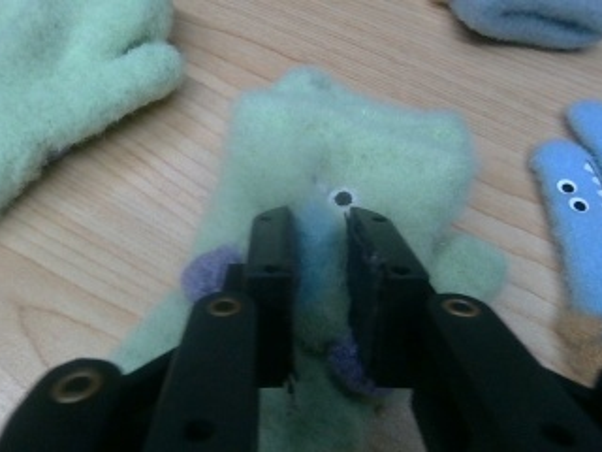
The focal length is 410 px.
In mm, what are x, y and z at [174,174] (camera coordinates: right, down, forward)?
(-42, -17, 133)

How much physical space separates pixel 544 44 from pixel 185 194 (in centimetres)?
15.4

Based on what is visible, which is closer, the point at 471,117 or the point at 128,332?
the point at 128,332

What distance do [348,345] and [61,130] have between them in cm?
10.4

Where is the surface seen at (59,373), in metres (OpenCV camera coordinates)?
(-0.034, 0.021, 0.055)

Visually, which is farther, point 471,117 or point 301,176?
point 471,117

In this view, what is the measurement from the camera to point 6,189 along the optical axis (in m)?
0.114

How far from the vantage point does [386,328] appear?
7.1 centimetres

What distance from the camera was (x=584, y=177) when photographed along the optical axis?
133 millimetres

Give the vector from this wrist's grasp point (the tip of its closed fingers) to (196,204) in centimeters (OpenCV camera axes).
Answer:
(-3.5, -1.3, 1.5)

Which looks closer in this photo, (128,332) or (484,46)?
(128,332)

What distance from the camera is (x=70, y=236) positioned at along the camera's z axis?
12.0cm

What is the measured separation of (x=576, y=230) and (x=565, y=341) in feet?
0.107

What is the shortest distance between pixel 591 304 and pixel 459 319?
73 mm

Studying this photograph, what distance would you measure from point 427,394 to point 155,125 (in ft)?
0.400

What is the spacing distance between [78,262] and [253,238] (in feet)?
0.215

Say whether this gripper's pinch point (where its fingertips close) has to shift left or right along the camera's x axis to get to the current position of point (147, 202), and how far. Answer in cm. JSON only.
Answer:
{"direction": "left", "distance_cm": 5.1}

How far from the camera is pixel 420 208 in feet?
0.302

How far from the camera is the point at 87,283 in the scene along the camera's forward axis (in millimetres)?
113

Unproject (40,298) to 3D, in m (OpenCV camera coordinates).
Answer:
(-0.073, 0.020, 0.110)

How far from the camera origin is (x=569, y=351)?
0.375 feet

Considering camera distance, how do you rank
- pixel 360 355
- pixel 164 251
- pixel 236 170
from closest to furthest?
pixel 360 355, pixel 236 170, pixel 164 251

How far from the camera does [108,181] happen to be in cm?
13.0

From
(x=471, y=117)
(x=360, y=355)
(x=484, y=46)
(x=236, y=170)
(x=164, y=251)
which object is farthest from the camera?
(x=484, y=46)

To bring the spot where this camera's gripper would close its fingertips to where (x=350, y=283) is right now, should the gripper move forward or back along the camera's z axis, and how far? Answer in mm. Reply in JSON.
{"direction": "back", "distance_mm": 27}

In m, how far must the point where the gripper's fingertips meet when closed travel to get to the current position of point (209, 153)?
0.052

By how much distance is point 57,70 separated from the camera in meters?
0.125
